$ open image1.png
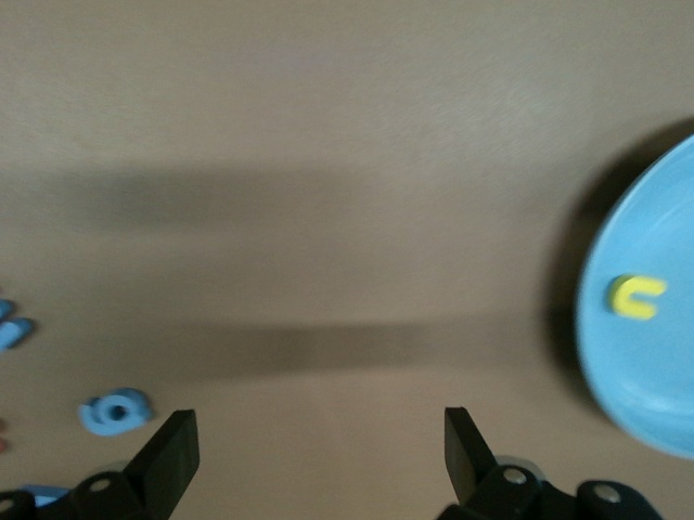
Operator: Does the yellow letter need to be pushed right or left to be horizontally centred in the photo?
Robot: left
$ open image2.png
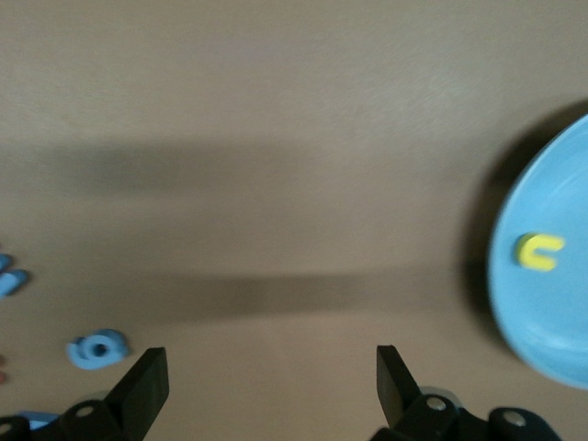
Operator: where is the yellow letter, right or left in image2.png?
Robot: right
